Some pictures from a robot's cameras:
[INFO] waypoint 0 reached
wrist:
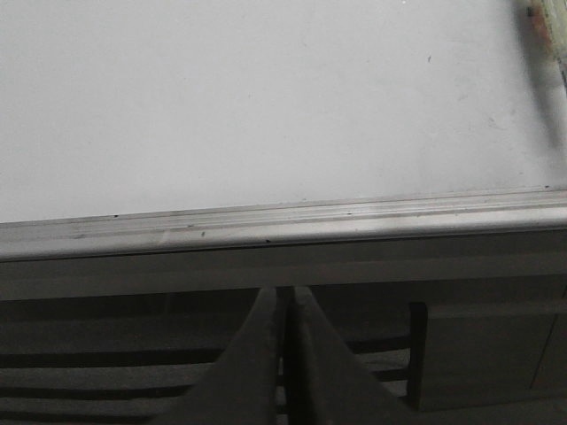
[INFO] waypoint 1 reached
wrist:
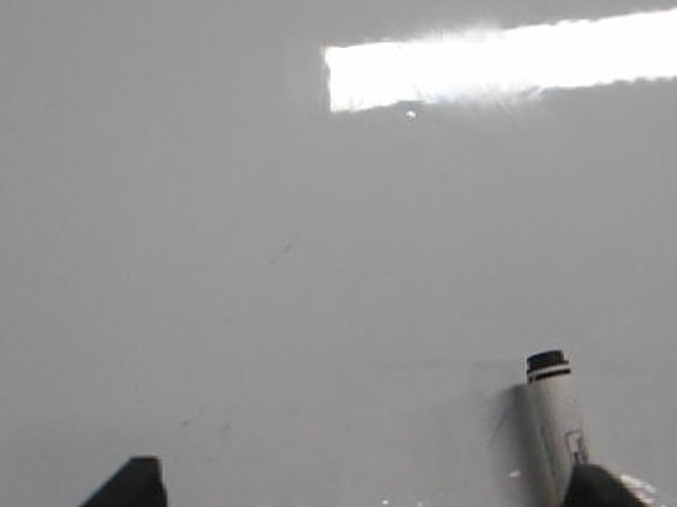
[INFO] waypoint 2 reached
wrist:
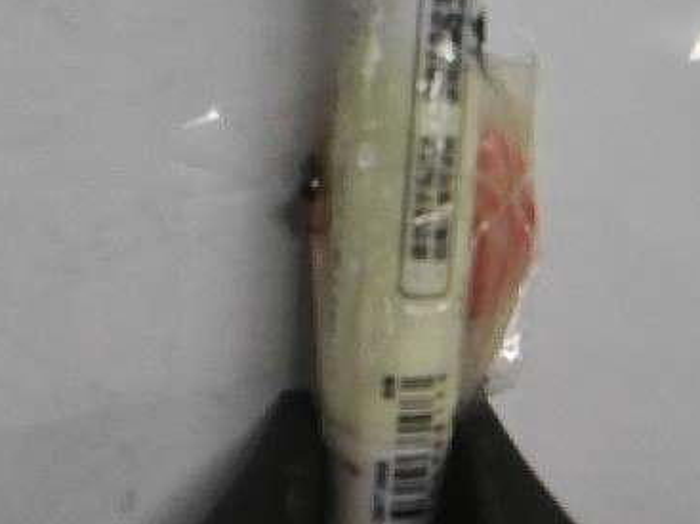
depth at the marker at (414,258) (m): 0.088
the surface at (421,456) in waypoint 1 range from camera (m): 0.300
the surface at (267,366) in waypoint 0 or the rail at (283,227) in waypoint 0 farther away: rail at (283,227) in waypoint 0
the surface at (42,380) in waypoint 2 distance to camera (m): 0.108
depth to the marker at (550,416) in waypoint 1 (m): 0.303
